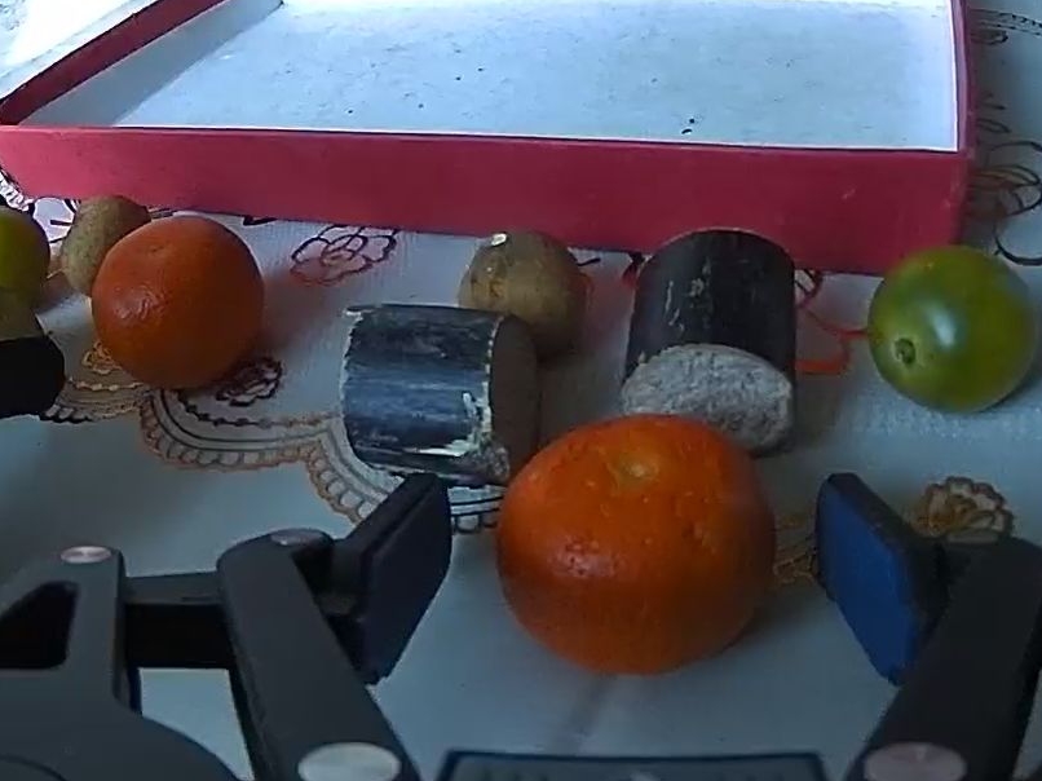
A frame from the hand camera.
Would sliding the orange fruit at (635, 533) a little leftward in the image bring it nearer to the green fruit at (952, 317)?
no

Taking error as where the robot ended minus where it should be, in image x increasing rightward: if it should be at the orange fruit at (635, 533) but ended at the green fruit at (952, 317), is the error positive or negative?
positive

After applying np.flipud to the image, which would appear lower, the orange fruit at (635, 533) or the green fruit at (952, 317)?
the green fruit

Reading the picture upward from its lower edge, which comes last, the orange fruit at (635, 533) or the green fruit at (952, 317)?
the green fruit

